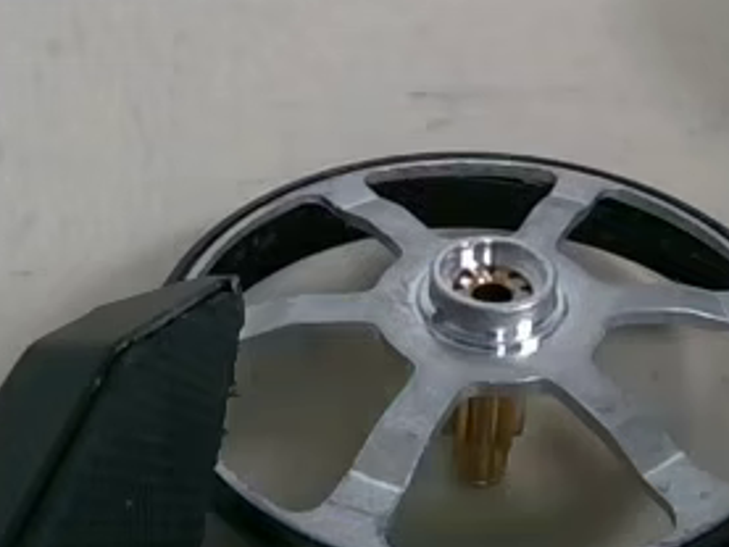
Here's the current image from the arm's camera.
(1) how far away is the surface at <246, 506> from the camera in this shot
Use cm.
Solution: 10.7 cm
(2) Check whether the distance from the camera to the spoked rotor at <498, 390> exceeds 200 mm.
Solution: nope
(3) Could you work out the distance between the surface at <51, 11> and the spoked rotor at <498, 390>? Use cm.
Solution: 13.1 cm
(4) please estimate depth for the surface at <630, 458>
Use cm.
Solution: 11.0 cm
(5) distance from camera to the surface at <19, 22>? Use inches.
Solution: 8.0 in
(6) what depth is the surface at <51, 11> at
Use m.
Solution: 0.205 m
